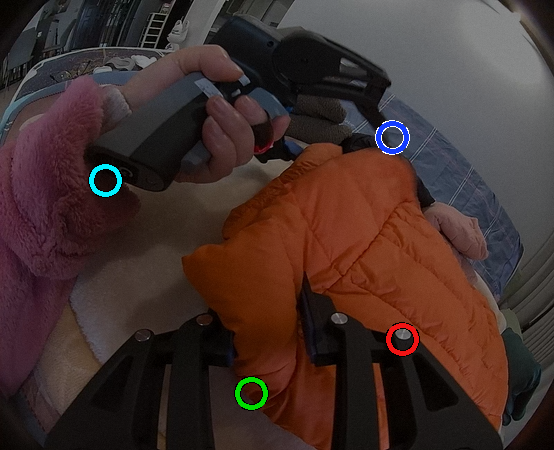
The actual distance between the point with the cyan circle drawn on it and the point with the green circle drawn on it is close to 14.0 cm.
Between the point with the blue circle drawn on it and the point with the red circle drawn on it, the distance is 116.1 cm.
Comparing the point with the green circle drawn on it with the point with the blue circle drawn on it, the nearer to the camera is the point with the green circle drawn on it.
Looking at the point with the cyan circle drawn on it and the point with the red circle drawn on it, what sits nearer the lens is the point with the red circle drawn on it.
